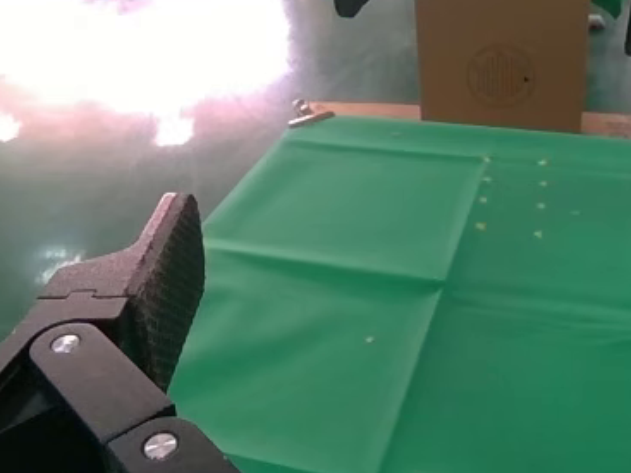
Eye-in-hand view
what depth is pixel (442, 331) at
[cm] A rough figure will do. Digits only.
88
Is pixel (494, 451) more distant from the camera than 50 centimeters? Return a boolean.
True
how far away is pixel (449, 257) from the camera in this shot
[cm] A rough figure will do. Digits only.
99
How much is the distance from pixel (449, 257) to pixel (554, 164), in cm? A rough figure will do. Digits only.
29
Find the distance between pixel (301, 317) and the camera. [cm] A rough figure will do. Digits only.
92
